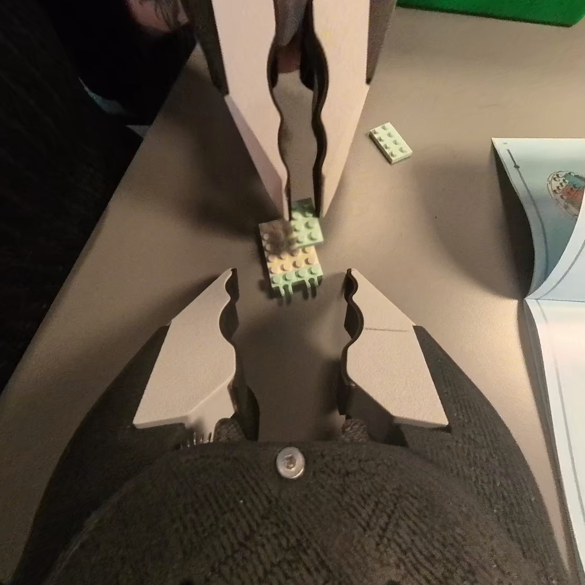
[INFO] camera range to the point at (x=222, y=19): 101 mm
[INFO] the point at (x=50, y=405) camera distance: 144 mm
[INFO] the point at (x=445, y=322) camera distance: 142 mm
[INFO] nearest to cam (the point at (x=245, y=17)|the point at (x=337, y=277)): The point at (x=245, y=17)
